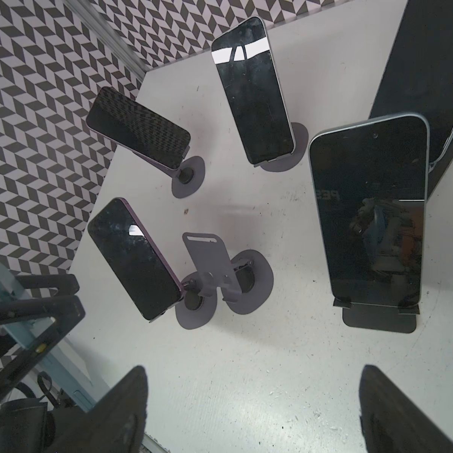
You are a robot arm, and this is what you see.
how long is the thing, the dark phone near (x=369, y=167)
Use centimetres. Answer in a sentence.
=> A ruler laid along the dark phone near (x=369, y=167) would read about 14.2 centimeters.
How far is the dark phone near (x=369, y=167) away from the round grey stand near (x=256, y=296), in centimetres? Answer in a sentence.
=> The real-world distance between the dark phone near (x=369, y=167) and the round grey stand near (x=256, y=296) is approximately 21.9 centimeters.
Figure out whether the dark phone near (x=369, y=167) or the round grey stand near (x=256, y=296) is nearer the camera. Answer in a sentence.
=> When the round grey stand near (x=256, y=296) and the dark phone near (x=369, y=167) are compared by distance to the camera, the closer is the dark phone.
